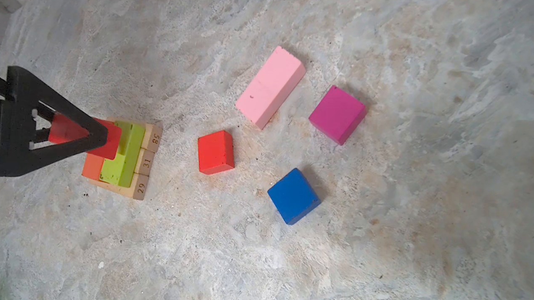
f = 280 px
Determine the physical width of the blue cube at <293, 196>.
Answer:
About 2.9 cm
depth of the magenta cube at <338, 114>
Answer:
About 20.8 cm
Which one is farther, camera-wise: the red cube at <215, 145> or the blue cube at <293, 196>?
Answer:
The red cube
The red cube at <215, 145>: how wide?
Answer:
About 3.2 cm
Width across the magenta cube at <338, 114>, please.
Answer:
About 3.2 cm
